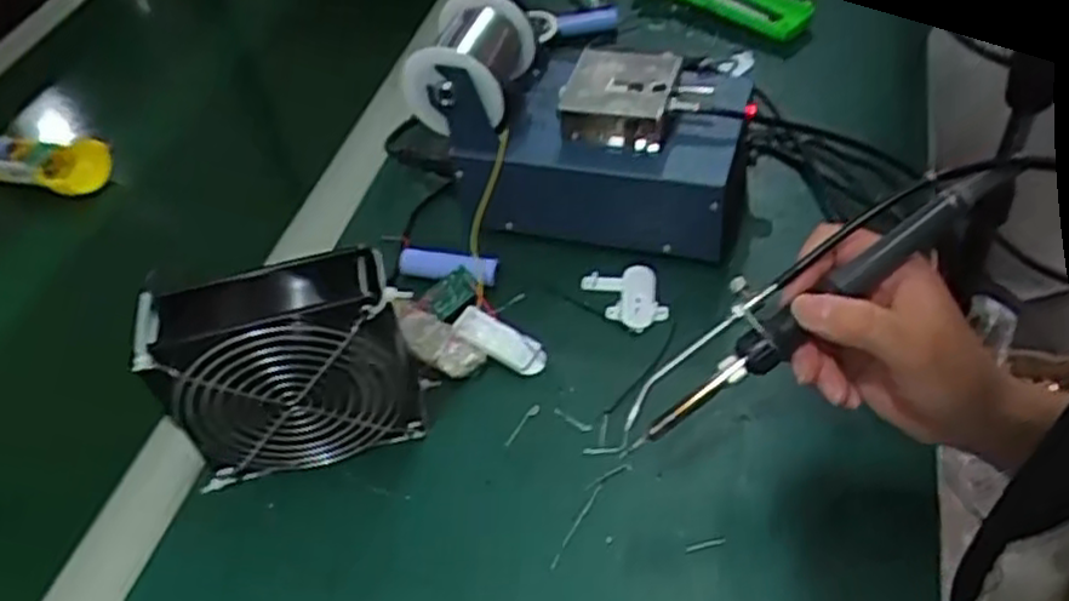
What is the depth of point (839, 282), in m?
0.372
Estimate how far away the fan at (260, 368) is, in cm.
45.5
